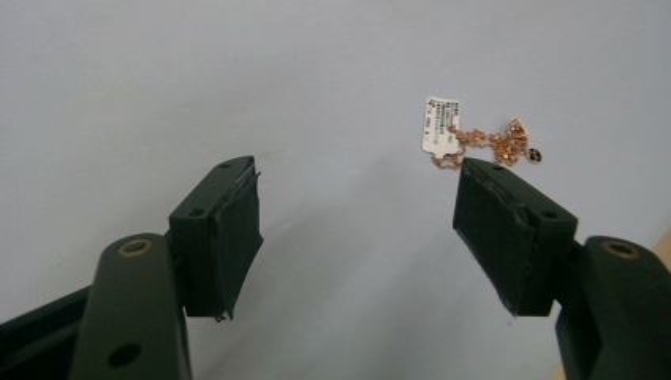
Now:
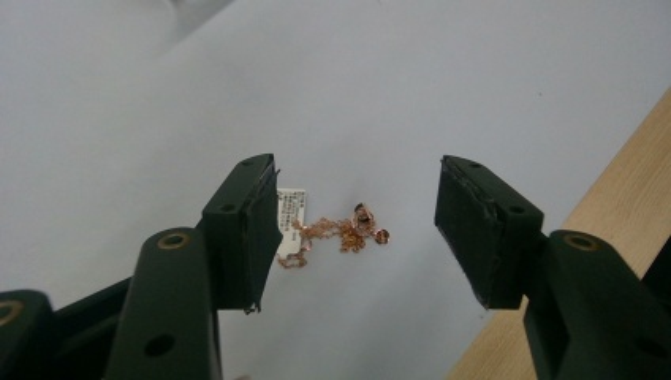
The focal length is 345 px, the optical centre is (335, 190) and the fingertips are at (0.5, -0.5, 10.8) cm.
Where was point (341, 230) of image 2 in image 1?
[493, 142]
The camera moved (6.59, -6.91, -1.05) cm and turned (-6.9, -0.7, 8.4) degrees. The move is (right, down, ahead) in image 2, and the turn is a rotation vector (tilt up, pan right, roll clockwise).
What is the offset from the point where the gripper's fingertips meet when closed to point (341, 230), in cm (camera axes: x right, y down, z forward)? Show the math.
In image 1: (493, 142)
Lens distortion: small
Corrected for the turn = (493, 142) rotated by (6.9, 0.7, -8.4) degrees = (491, 74)
Shift in y = 74 - 230 = -156 px
Pixels from centre = 74 - 190 = -116 px
Depth = (focal length × move down - pixels from centre × move ahead) / shift = (345 × (-6.91) - (-116) × (-1.05)) / (-156) = (-2383.95 - 121.8) / (-156) = -2505.75 / (-156) = 16.1 cm
Right of the camera = (x - centre x) × depth / focal length = (341 - 335) × 16.1 / 345 = 0.3 cm
Down from the camera = (y - centre y) × depth / focal length = (230 - 190) × 16.1 / 345 = 1.9 cm
From the fingertips = (right, down, depth) - fingertips = (0.3, 1.9, 16.1) - (0.5, -0.5, 10.8) = (-0.2, 2.4, 5.3) cm
Between the fingers? no
